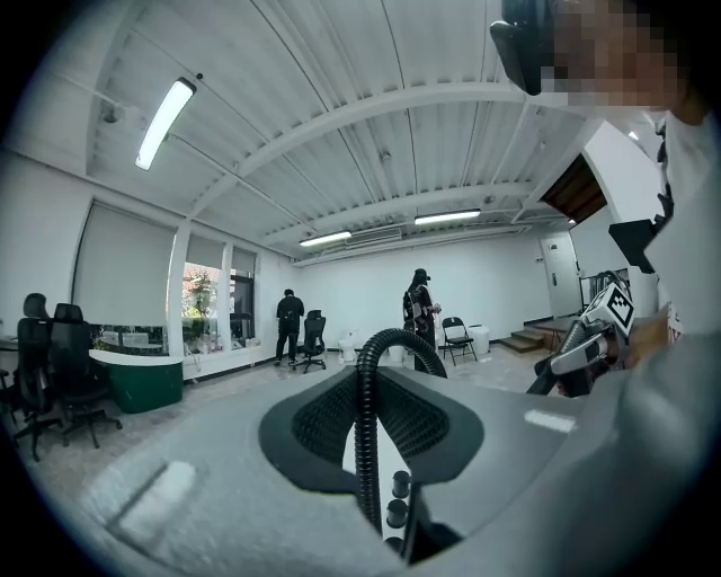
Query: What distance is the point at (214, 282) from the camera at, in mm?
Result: 2607 mm
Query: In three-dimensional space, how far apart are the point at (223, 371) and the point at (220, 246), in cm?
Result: 236.6 cm
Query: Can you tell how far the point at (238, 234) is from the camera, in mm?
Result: 2889 mm
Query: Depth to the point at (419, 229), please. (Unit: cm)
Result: 383.3 cm
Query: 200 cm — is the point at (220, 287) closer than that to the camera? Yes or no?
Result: no
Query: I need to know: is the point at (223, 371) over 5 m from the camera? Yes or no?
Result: no
